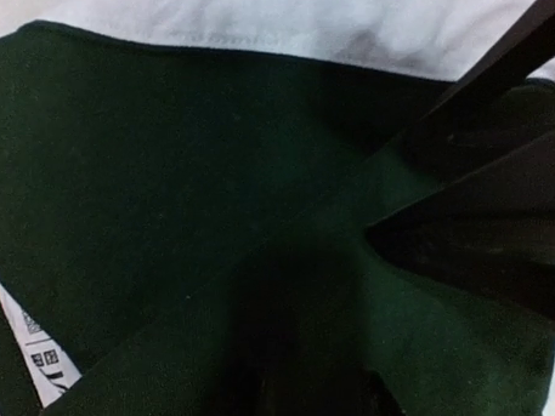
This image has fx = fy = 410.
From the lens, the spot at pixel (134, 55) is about 12.7 centimetres away.
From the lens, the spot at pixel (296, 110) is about 13.8 centimetres away.
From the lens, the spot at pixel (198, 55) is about 13.0 centimetres away.
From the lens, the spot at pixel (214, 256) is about 13.4 centimetres away.
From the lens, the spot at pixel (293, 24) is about 13.0 centimetres away.
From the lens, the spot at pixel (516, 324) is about 13.3 centimetres away.
